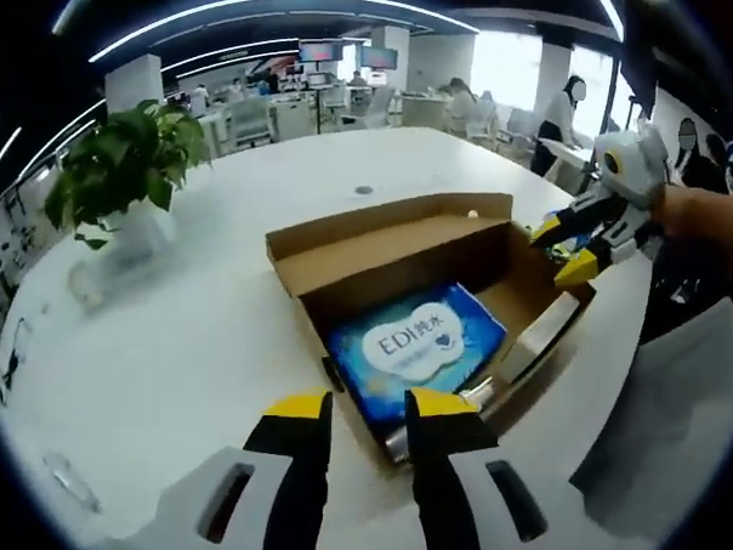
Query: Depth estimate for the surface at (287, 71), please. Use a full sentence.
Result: The depth at the surface at (287, 71) is 4443 mm.
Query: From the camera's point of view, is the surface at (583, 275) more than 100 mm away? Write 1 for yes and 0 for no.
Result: 1
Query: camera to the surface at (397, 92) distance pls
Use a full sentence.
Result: From the lens, the surface at (397, 92) is about 3208 mm away.
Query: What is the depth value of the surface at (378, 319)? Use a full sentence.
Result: Looking through the camera, the surface at (378, 319) is about 259 mm away.
